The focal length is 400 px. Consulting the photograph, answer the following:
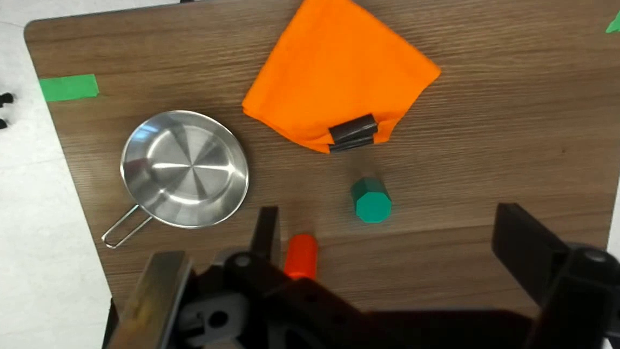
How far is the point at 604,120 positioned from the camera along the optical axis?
1.435 ft

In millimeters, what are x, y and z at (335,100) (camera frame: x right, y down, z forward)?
(27, -79, 423)

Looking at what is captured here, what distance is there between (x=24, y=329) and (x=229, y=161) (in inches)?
57.47

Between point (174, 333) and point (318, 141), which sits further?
point (318, 141)

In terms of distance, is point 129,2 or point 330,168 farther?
point 129,2

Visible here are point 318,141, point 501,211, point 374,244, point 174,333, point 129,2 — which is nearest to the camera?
point 174,333

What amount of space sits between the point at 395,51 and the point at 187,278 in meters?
0.351

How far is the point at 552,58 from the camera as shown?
415 millimetres

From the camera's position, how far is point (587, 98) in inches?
16.90

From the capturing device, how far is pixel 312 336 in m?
0.081

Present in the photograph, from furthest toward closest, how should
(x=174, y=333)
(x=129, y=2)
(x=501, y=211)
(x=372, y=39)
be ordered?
(x=129, y=2) → (x=372, y=39) → (x=501, y=211) → (x=174, y=333)

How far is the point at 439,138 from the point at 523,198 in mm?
132

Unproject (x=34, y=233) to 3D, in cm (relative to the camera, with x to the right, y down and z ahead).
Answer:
(-87.1, 18.7, 127.3)

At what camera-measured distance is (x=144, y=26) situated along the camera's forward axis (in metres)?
0.410

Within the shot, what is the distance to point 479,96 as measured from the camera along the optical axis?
431 mm

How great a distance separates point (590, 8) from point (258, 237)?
0.443 metres

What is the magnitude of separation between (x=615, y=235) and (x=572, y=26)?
1155 mm

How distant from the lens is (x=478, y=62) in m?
0.418

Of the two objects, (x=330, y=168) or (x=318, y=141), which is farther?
(x=330, y=168)

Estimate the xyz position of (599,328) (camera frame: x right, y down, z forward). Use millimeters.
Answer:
(59, 31, 80)

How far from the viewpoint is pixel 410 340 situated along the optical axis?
0.260 feet

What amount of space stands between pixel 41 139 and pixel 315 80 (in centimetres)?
106.8

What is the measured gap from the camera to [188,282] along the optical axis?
0.105 metres
